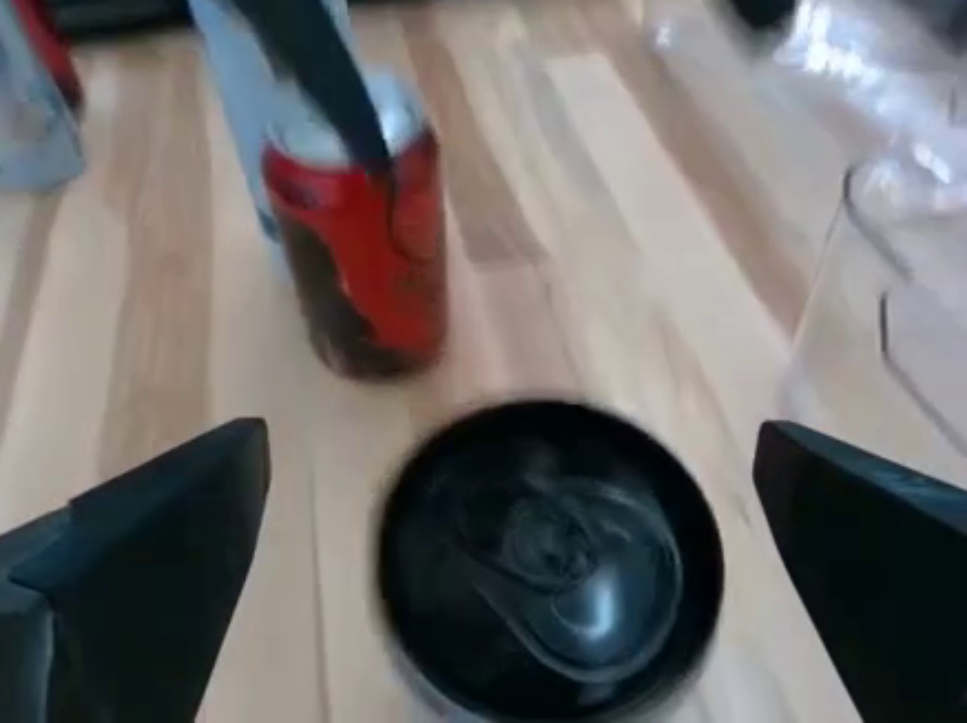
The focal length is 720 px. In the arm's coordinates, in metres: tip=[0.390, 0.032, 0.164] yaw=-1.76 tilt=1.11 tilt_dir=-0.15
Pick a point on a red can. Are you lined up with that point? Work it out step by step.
Red can: pixel (359, 226)
Where the gripper would land if lowered straight down: (519, 523)
Offset right in the picture ≈ -0.047 m
Offset up in the picture ≈ 0.134 m
Picture right, in the arm's axes = (cos(yaw), sin(yaw)) = (cos(-1.76), sin(-1.76)) = (-0.188, -0.982)
Picture up, in the arm's axes = (-sin(yaw), cos(yaw)) = (0.982, -0.188)
Move = offset right · picture right + offset up · picture up = -0.047 · (-0.188, -0.982) + 0.134 · (0.982, -0.188) = (0.140, 0.021) m
Goal = tip + move = (0.390, 0.032) + (0.140, 0.021) = (0.530, 0.053) m
Length of the move = √(0.140² + 0.021²) = 0.142 m
Lined up (within 0.02 m)? 0.142 ≥ 0.02, so no
